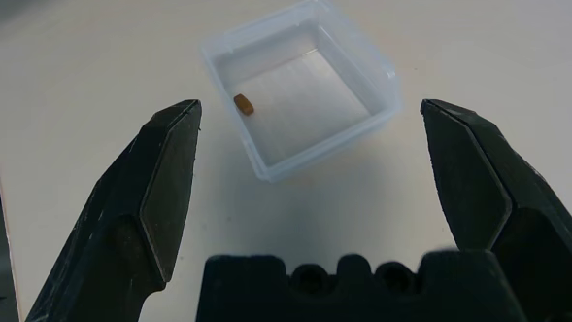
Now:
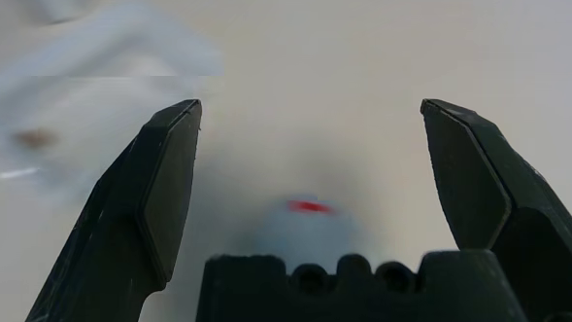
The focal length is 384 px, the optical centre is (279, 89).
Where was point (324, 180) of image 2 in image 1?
hidden
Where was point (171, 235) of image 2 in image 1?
on the gripper
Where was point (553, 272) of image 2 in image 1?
on the gripper
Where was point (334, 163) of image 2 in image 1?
hidden
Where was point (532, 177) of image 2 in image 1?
on the gripper
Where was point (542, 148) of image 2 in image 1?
out of view
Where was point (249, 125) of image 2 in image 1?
[394, 148]
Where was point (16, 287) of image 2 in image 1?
hidden
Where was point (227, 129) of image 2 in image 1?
[372, 145]
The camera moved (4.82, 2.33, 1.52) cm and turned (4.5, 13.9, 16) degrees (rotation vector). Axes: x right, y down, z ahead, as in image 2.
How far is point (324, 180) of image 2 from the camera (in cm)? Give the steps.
Match in image 1: hidden, so can't triangulate
Estimated depth ≈ 23.6 cm
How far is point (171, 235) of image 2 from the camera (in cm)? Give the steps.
Match in image 1: it moves with the camera, so can't triangulate
Estimated depth ≈ 9.3 cm
